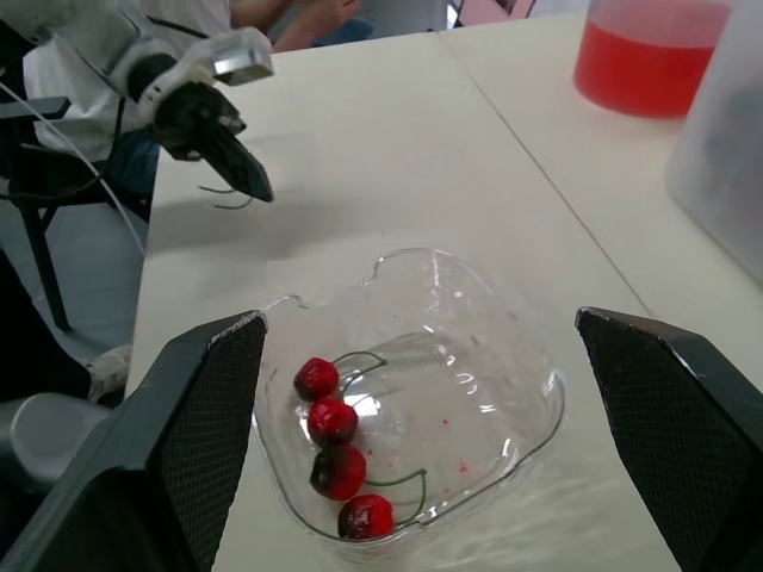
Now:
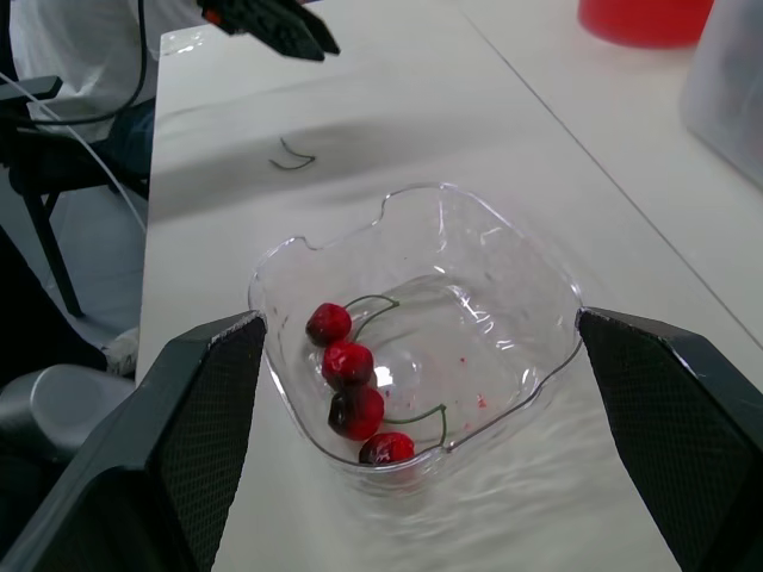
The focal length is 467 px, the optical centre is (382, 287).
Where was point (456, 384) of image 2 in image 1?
[437, 446]
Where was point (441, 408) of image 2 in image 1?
[422, 472]
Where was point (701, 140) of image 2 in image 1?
[685, 211]
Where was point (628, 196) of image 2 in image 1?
[614, 263]
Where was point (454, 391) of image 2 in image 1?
[436, 453]
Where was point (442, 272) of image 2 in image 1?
[430, 331]
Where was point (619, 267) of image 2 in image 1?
hidden
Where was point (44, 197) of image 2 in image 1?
[42, 211]
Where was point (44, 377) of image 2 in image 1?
[26, 406]
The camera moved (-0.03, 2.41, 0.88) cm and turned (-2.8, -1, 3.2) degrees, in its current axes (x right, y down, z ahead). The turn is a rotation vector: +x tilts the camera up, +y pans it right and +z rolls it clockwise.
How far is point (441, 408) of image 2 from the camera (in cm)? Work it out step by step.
Same point in image 1: (422, 472)
Lens distortion: small
Without the rotation = (422, 472) rotated by (2.8, 1, -3.2) degrees = (439, 444)
Disparity in y = 444 - 408 = 36 px
Pixels from centre = 444 - 287 = 157 px
Depth = (focal length * move down - pixels from centre * move ahead) / disparity = (467 * 2.41 - 157 * 0.88) / 36 = (1125.47 - 138.16) / 36 = 987.31 / 36 = 27.4 cm
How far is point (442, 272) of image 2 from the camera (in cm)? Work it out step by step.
Same point in image 1: (430, 331)
Lens distortion: small
Without the rotation = (430, 331) rotated by (2.8, 1, -3.2) degrees = (440, 305)
Disparity in y = 305 - 272 = 33 px
Pixels from centre = 305 - 287 = 18 px
Depth = (focal length * move down - pixels from centre * move ahead) / disparity = (467 * 2.41 - 18 * 0.88) / 33 = (1125.47 - 15.84) / 33 = 1109.63 / 33 = 33.6 cm
